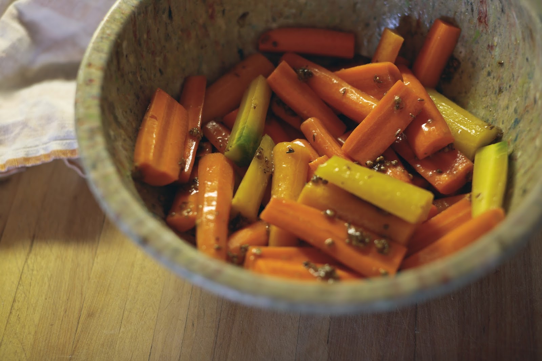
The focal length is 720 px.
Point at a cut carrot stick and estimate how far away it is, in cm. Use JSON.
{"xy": [336, 237], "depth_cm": 35.2}
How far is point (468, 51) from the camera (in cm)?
42.7
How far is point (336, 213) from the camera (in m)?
0.361
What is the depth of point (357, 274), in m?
0.350
